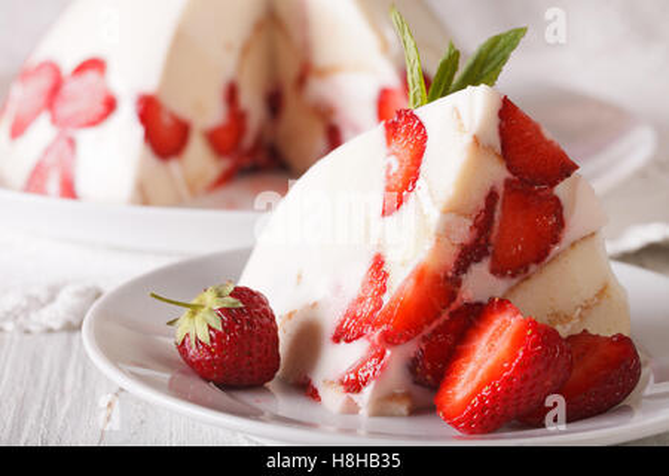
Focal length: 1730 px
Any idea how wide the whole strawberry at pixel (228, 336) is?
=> 28 mm
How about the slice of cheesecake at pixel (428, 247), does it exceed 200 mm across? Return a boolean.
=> False
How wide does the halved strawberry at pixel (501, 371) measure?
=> 36 mm
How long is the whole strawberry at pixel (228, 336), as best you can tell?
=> 40 mm
